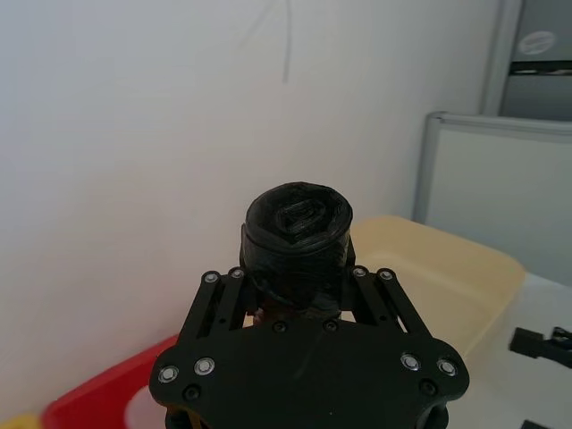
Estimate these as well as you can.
Which is the far one, the spot at pixel <424, 414> or the spot at pixel <201, 79>?

The spot at pixel <201, 79>

I'd like to know how much farther the spot at pixel <115, 114> is than the spot at pixel <386, 334> from where the camera is. Answer in cm.

22.0 cm

For this photo, is the spot at pixel <315, 113> or the spot at pixel <262, 59> closer to the camera?

The spot at pixel <262, 59>

Estimate the camera's range to the spot at pixel <141, 223>. Answer in cm.

38.8 cm

How far apart, point to point, are the spot at pixel <315, 113> and the spot at pixel <201, 79> in cm?

18.8 cm

